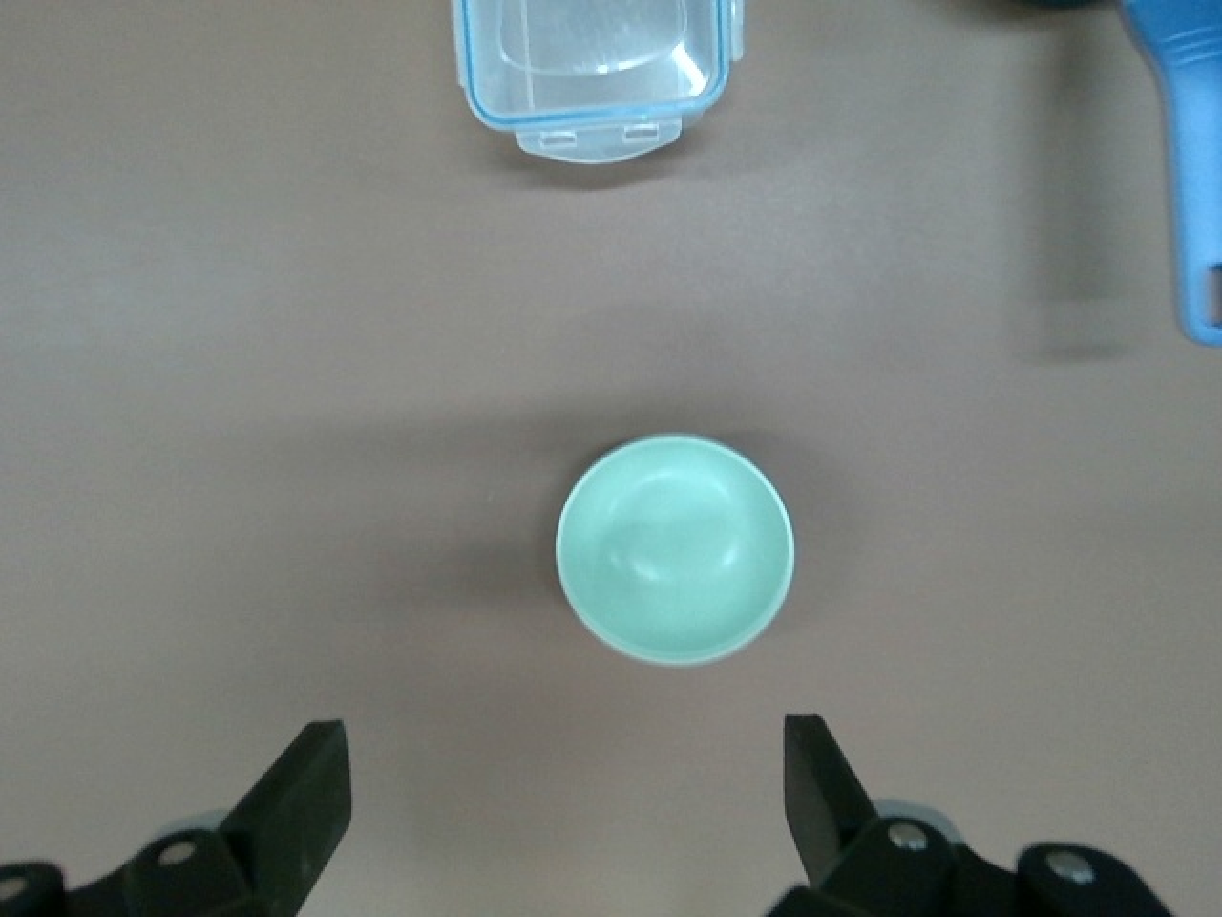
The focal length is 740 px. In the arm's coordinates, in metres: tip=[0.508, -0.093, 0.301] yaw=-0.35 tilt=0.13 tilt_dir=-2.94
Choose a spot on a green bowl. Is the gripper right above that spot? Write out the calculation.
Green bowl: pixel (676, 535)
Where the gripper would land: (645, 473)
Error right in the image ≈ 0.019 m
Error up in the image ≈ -0.041 m
Image right, in the arm's axes = (cos(yaw), sin(yaw)) = (cos(-0.35), sin(-0.35)) = (0.939, -0.343)
Image up, in the arm's axes = (-sin(yaw), cos(yaw)) = (0.343, 0.939)
Move = error right × image right + error up × image up = 0.019 × (0.939, -0.343) + (-0.041) × (0.343, 0.939) = (0.004, -0.045) m
Goal = tip + move = (0.508, -0.093) + (0.004, -0.045) = (0.512, -0.138) m
Distance to move = √(0.004² + (-0.045)²) = 0.045 m
Lined up (within 0.02 m)? 0.045 ≥ 0.02, so no
